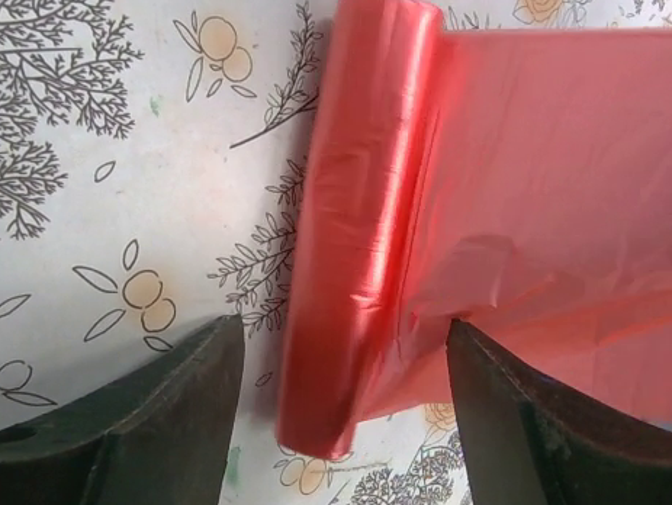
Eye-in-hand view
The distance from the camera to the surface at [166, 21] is 12.5cm.
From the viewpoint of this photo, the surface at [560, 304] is 15.1cm away.
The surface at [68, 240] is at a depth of 12.0cm.
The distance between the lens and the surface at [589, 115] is 15.3cm.
